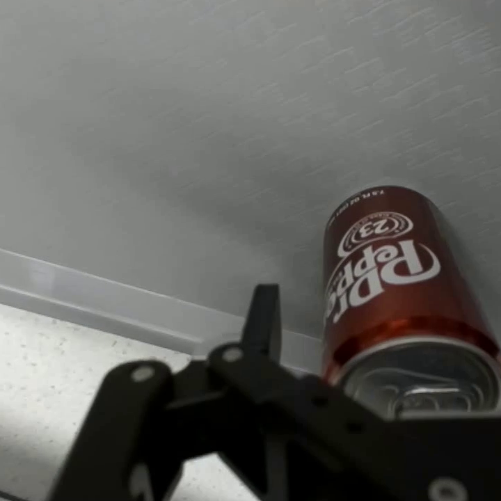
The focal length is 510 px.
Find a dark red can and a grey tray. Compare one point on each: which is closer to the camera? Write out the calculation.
Dark red can: pixel (386, 284), depth: about 15.8 cm
Grey tray: pixel (149, 139), depth: about 21.9 cm
Compare the depths: 15.8 < 21.9
Closer to the camera: dark red can
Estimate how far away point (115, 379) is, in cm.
10.4
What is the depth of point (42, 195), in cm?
23.3
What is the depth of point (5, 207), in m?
0.237
